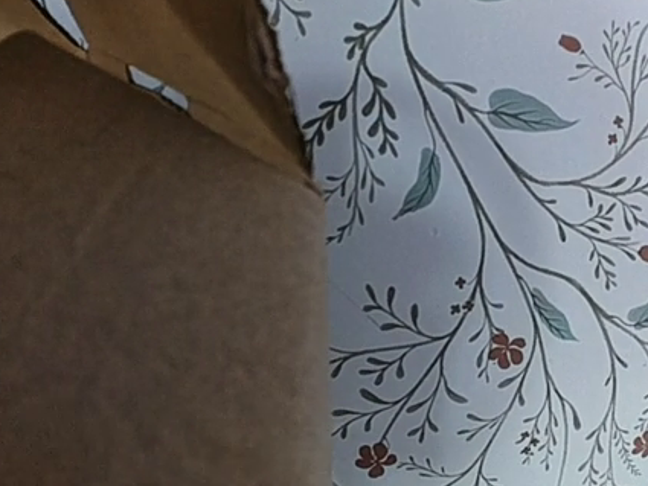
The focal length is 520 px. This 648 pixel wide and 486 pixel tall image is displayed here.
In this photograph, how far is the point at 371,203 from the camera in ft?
0.596

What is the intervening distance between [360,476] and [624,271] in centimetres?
13.9

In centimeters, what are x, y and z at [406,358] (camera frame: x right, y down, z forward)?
(3.2, 4.4, 19.5)

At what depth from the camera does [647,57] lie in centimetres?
15.3

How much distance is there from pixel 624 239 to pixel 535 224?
0.119 ft

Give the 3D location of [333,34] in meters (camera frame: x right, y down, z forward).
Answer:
(0.003, -0.071, 0.168)

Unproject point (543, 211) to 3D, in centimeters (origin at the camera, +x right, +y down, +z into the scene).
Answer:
(7.8, -1.1, 17.3)

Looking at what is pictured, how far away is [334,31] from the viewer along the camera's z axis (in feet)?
0.550

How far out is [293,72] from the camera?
0.173 metres

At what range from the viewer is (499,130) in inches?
6.63

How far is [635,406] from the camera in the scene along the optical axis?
187mm

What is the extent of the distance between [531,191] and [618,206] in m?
0.035

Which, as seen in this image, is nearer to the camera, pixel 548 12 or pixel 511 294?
pixel 548 12

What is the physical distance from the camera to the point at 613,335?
18.1 cm

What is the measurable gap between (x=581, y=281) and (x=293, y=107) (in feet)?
0.404

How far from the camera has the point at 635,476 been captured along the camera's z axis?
196 millimetres

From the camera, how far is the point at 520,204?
0.174m
